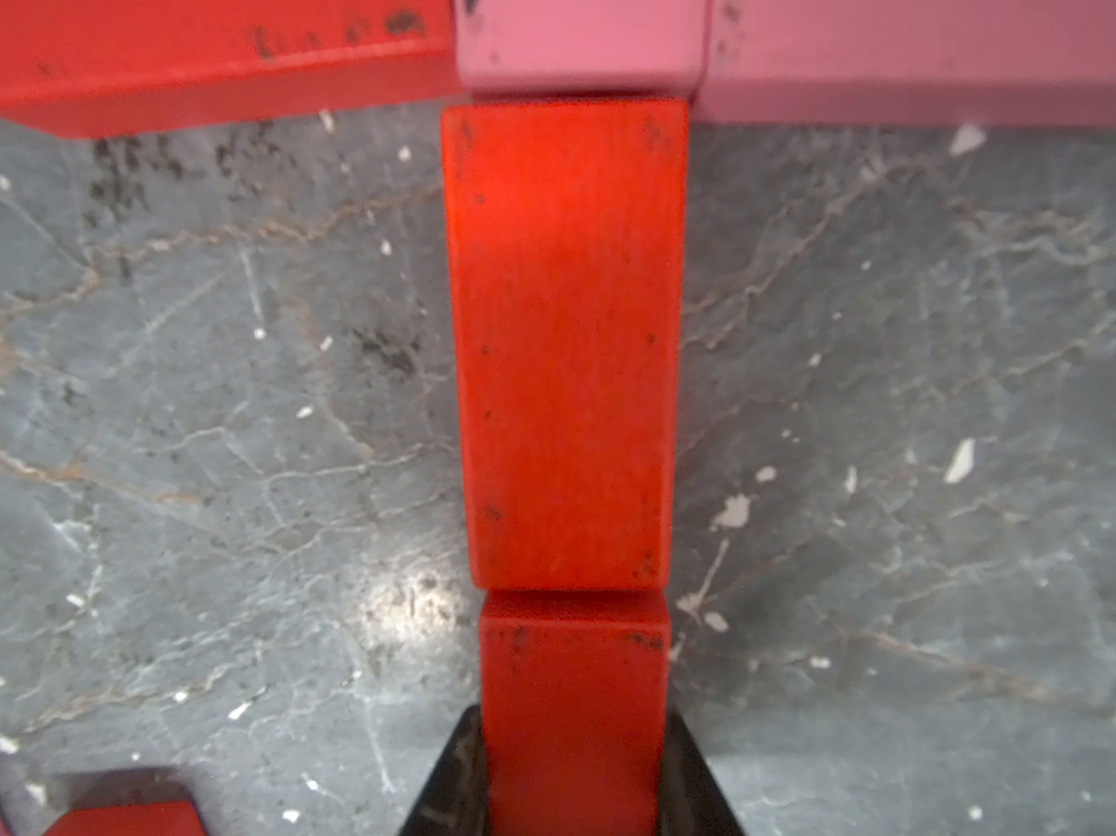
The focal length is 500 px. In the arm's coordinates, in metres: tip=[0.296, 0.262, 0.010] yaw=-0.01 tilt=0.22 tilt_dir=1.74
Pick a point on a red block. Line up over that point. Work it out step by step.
Red block: at (574, 678)
Going straight down, the gripper lands at: (579, 731)
Error right in the picture ≈ 0.000 m
Error up in the picture ≈ 0.020 m
Picture right, in the arm's axes = (cos(yaw), sin(yaw)) = (cos(-0.01), sin(-0.01)) = (1.000, -0.010)
Picture up, in the arm's axes = (-sin(yaw), cos(yaw)) = (0.010, 1.000)
Move = error right × picture right + error up × picture up = 0.000 × (1.000, -0.010) + 0.020 × (0.010, 1.000) = (0.000, 0.020) m
Goal = tip + move = (0.296, 0.262) + (0.000, 0.020) = (0.296, 0.282) m
Distance to move = √(0.000² + 0.020²) = 0.02000 m
Lined up already (within 0.02 m)? 0.02000 ≥ 0.02, so no
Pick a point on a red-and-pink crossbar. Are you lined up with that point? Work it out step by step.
Red-and-pink crossbar: at (585, 39)
Going straight down, the gripper lands at: (579, 731)
Error right in the picture ≈ 0.001 m
Error up in the picture ≈ 0.100 m
Picture right, in the arm's axes = (cos(yaw), sin(yaw)) = (cos(-0.01), sin(-0.01)) = (1.000, -0.010)
Picture up, in the arm's axes = (-sin(yaw), cos(yaw)) = (0.010, 1.000)
Move = error right × picture right + error up × picture up = 0.001 × (1.000, -0.010) + 0.100 × (0.010, 1.000) = (0.002, 0.100) m
Goal = tip + move = (0.296, 0.262) + (0.002, 0.100) = (0.298, 0.362) m
Distance to move = √(0.002² + 0.100²) = 0.100 m
Lined up (within 0.02 m)? 0.100 ≥ 0.02, so no
